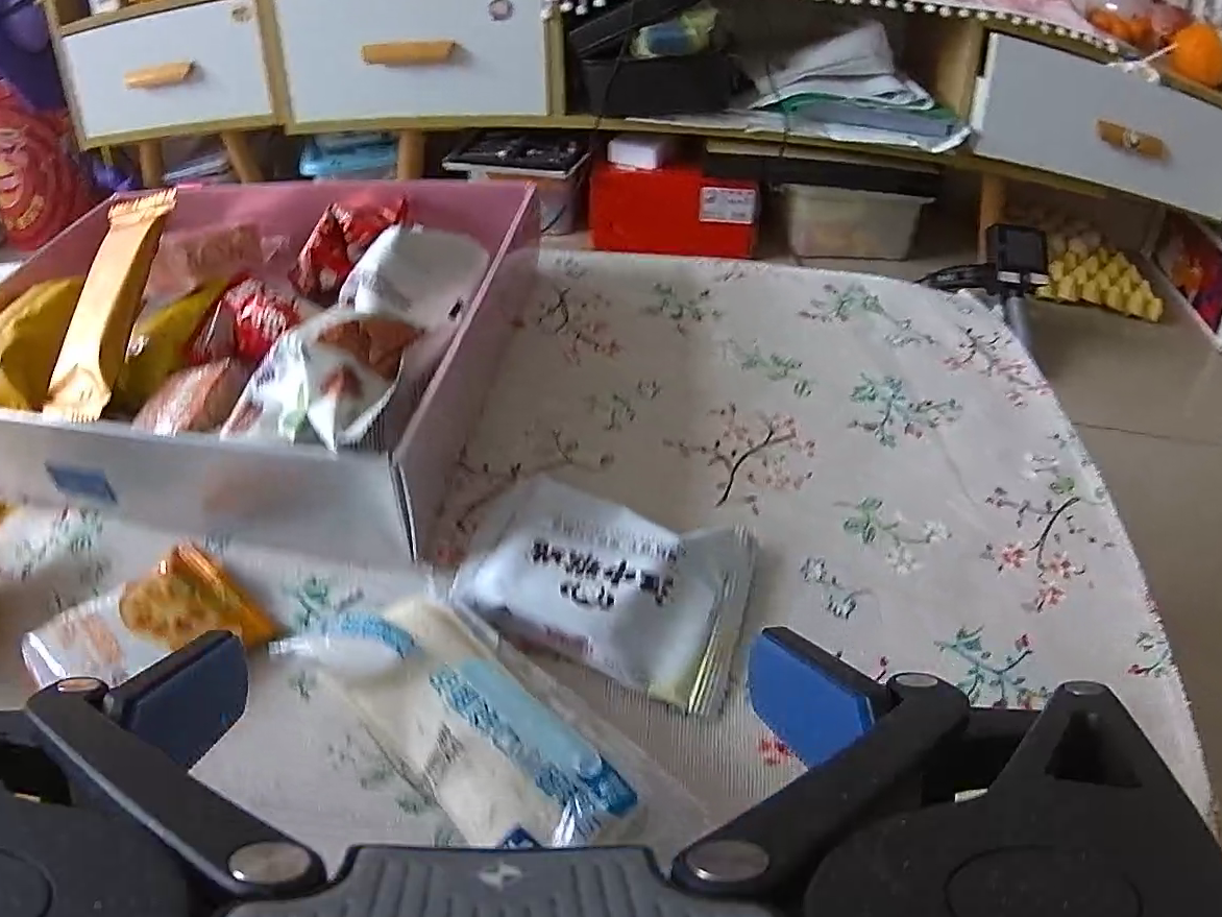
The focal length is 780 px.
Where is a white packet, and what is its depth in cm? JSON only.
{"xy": [569, 572], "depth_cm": 21.3}
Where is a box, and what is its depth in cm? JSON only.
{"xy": [344, 505], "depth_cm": 22.0}
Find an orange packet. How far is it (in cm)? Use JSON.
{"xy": [100, 327], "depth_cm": 27.5}
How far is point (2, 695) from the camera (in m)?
0.200
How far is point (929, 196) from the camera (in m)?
0.898
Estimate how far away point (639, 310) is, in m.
0.341
